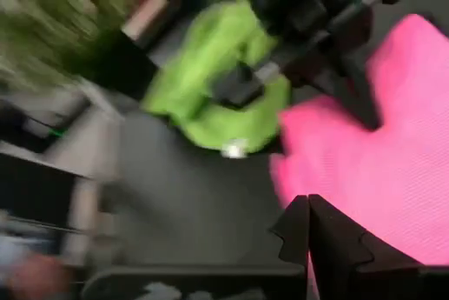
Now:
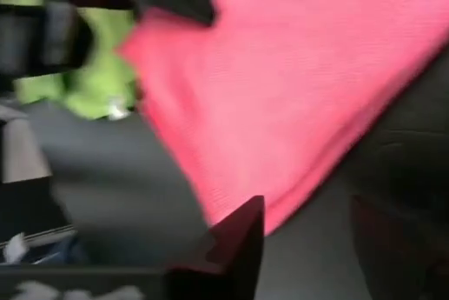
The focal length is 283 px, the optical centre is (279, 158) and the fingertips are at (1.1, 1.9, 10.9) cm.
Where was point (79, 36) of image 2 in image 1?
[257, 93]
